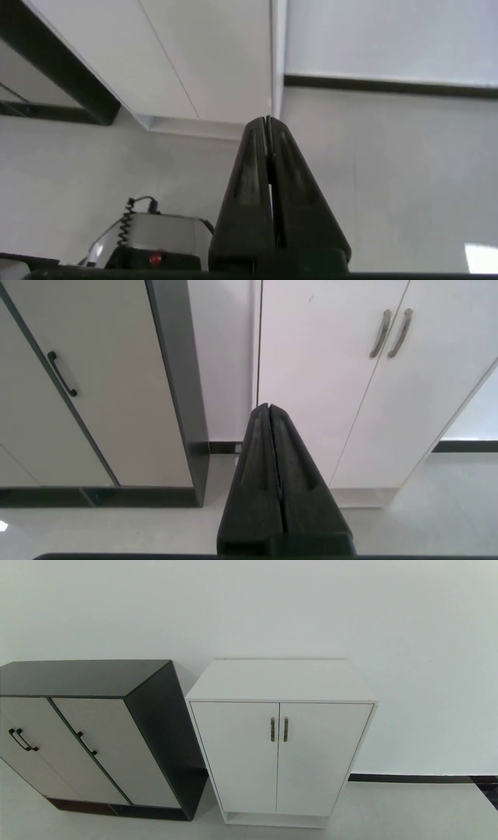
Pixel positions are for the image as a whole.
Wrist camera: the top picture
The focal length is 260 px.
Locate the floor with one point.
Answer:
[389, 171]

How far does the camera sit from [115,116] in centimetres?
111.5

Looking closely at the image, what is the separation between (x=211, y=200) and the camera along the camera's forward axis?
0.92m

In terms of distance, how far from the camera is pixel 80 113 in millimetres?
1082
